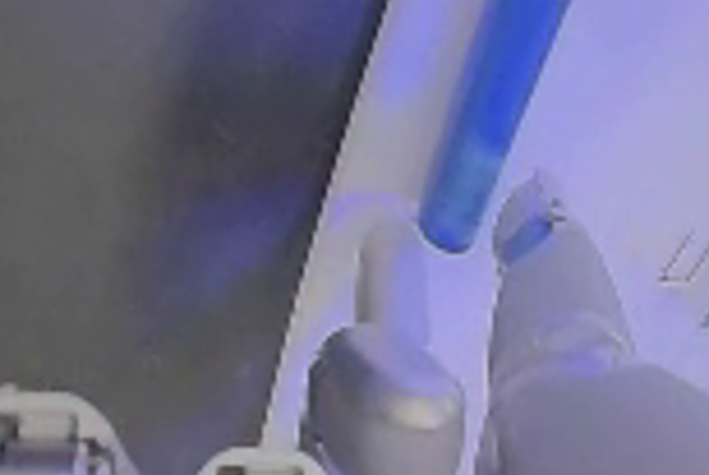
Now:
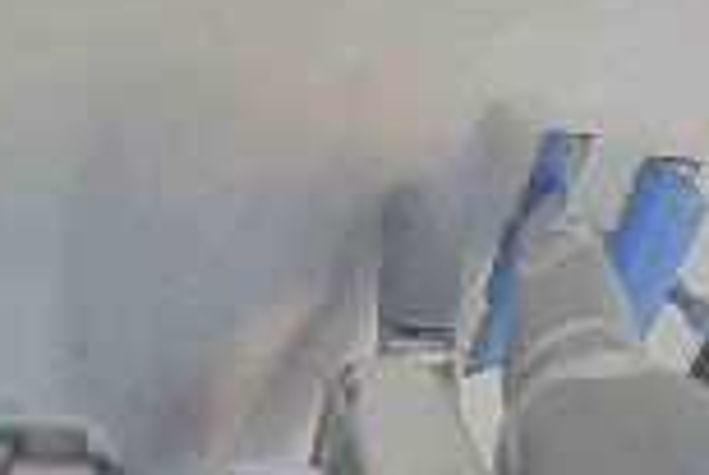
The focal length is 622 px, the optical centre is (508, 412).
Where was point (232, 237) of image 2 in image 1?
[576, 107]
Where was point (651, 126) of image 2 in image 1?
out of view
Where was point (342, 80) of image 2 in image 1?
[667, 33]
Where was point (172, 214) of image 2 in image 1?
[553, 76]
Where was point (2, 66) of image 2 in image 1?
out of view
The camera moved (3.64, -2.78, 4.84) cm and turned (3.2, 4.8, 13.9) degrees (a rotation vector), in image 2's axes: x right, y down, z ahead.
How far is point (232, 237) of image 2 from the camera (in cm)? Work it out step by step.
Match in image 1: (576, 107)
Lens distortion: too large to triangulate
Estimated depth: about 9.6 cm
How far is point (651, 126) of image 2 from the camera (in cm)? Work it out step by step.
Match in image 1: out of view, so can't triangulate
Estimated depth: about 17.9 cm
